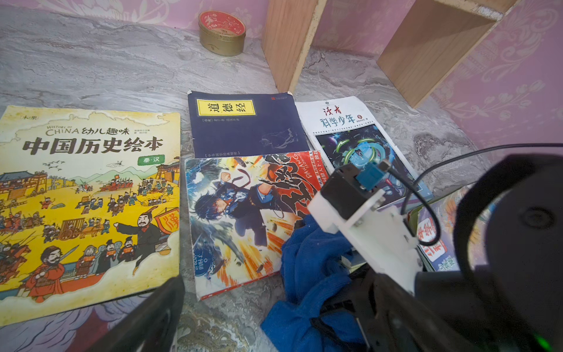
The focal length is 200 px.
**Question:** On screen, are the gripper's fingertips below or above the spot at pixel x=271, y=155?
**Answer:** Below

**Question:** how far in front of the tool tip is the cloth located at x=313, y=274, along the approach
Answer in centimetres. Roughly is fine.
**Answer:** Approximately 7cm

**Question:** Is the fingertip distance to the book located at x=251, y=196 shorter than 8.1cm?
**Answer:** No

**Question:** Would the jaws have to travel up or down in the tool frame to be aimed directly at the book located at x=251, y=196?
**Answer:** Down

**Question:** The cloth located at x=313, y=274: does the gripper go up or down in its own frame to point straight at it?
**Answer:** Down

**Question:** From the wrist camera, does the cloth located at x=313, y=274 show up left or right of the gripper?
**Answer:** Right

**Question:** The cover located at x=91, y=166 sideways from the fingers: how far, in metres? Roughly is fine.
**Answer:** Left: 0.22m

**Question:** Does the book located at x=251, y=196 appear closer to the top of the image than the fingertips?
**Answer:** Yes

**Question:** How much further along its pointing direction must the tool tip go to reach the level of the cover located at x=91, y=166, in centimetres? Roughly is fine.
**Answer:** Approximately 15cm

